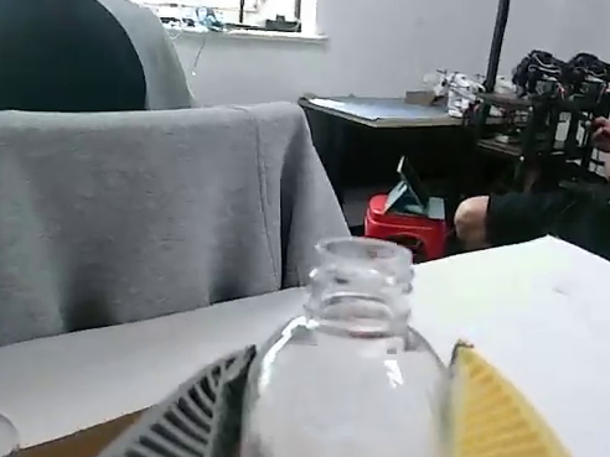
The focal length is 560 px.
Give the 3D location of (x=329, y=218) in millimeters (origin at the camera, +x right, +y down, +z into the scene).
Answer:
(26, -10, 592)

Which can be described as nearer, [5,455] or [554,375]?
[5,455]

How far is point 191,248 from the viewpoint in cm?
52.3

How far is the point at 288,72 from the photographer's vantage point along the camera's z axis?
2.887 m

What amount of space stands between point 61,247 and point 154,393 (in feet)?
0.464

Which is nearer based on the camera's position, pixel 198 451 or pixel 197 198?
pixel 198 451

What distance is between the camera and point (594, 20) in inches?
125.16

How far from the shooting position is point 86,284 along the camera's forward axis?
48.7cm

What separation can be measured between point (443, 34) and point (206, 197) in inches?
116.50

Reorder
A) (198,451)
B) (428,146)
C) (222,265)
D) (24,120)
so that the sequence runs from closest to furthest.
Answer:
1. (198,451)
2. (24,120)
3. (222,265)
4. (428,146)

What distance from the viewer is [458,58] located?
3212 millimetres

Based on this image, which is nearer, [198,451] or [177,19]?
[198,451]

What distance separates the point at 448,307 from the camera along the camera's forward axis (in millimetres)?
587

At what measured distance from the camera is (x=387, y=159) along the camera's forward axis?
2331mm

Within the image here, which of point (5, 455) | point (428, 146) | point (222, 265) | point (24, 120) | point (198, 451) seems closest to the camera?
point (198, 451)

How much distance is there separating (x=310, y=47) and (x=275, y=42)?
0.617ft

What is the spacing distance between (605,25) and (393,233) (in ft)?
7.424

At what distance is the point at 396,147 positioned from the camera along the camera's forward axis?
2327 mm

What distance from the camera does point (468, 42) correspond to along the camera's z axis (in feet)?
10.519

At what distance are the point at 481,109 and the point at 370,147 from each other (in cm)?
46.5

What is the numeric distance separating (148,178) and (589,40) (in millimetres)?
3422

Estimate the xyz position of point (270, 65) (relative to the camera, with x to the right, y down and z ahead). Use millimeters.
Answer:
(-170, -819, 2841)

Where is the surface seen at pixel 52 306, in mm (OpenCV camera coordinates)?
(-214, 66, 480)
